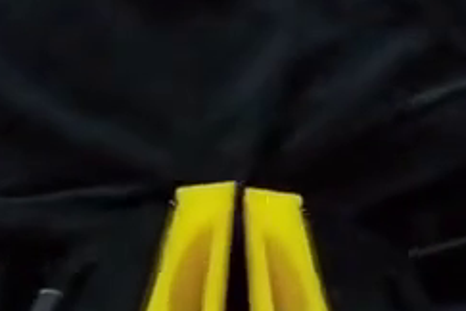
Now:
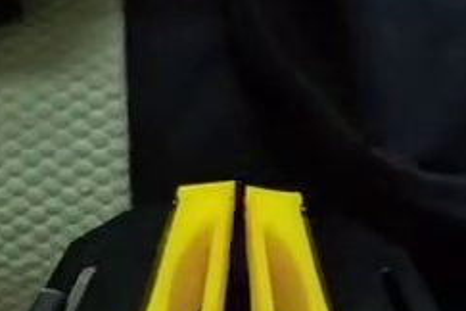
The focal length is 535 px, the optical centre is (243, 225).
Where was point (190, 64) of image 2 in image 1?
out of view
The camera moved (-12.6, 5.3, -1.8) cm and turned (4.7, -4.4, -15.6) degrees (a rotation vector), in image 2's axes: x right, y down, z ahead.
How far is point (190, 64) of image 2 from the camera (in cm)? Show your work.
Match in image 1: out of view, so can't triangulate
Depth ≈ 20.5 cm
